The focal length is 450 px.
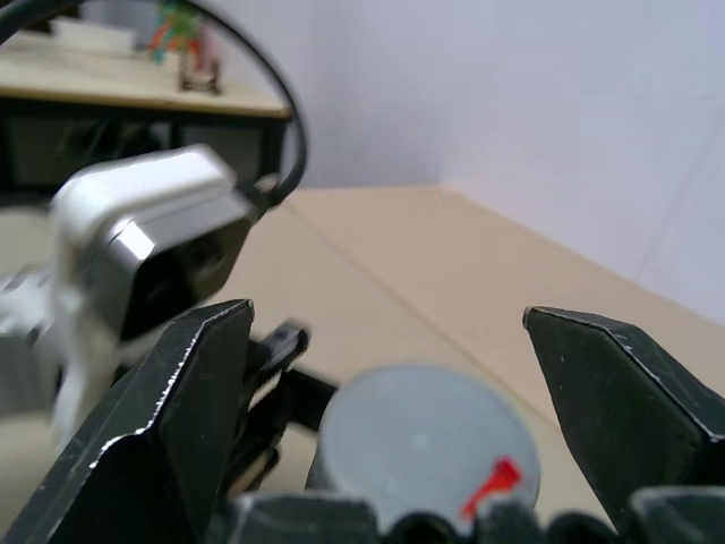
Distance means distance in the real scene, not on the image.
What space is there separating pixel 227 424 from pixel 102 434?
0.03 metres

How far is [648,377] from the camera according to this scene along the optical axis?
0.216 feet

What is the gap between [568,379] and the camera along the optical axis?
87 mm

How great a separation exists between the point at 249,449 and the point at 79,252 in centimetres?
9.5

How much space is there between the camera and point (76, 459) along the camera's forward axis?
0.06 m

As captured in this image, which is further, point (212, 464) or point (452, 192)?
point (452, 192)

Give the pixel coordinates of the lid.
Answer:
[421, 443]

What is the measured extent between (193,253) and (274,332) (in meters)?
0.07

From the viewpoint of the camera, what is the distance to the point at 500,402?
131 millimetres

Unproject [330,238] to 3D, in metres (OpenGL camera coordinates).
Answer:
(-0.035, 0.042, -0.584)

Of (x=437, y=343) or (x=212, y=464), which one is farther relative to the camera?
(x=437, y=343)

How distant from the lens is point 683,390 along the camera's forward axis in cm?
6.3

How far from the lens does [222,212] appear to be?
0.13 meters

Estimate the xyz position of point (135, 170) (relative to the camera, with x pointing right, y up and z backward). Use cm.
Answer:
(-5.9, 2.7, -11.8)

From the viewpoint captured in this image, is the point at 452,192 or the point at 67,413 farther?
the point at 452,192

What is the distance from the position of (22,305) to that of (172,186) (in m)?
0.10

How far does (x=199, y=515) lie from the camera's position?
0.221 feet

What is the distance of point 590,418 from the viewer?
7.9cm
